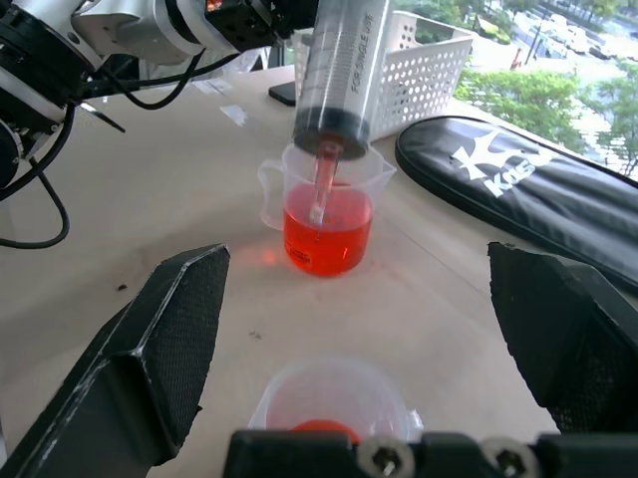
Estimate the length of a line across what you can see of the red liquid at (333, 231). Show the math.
Real size ≈ 7.6 cm
Opposite edges: (285, 225), (368, 236)
Apparent size = √((368 − 285)² + (236 − 225)²) = 84 px
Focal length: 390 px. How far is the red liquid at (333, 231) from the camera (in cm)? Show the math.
Depth = focal length × real size ÷ apparent size = 390 × 7.6 ÷ 84 = 35.3 cm
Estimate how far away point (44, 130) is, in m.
0.275
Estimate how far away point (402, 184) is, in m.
0.487
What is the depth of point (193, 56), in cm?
28.2
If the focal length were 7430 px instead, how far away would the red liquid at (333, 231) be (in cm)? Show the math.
Depth = focal length × real size ÷ apparent size = 7430 × 7.6 ÷ 84 = 672.2 cm
